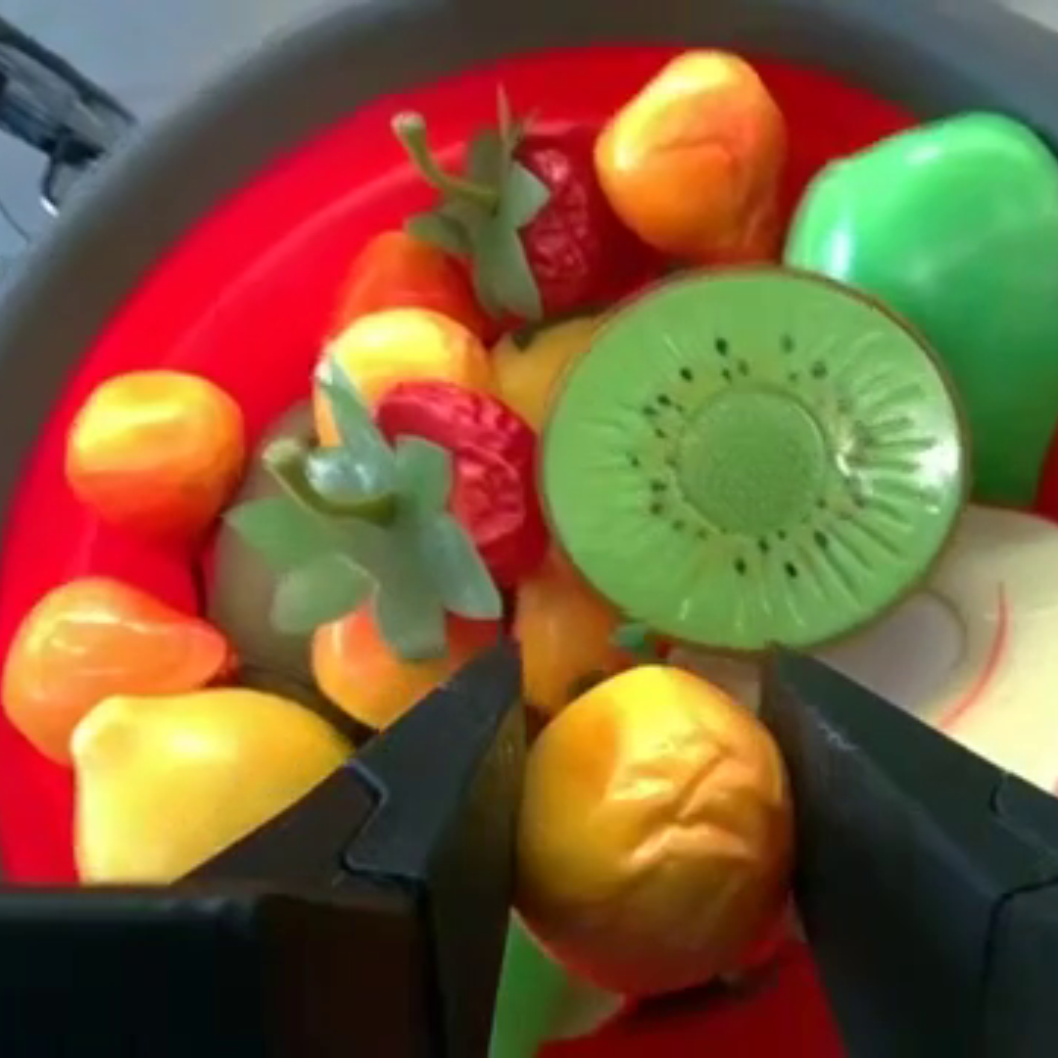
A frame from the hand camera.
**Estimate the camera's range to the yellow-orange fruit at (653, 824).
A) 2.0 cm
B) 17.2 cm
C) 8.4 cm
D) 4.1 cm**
C

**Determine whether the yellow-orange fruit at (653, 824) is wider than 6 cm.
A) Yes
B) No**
B

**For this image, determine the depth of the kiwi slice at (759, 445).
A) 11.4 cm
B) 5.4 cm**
A

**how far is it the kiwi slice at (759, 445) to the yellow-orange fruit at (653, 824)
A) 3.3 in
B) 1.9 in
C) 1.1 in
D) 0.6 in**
B

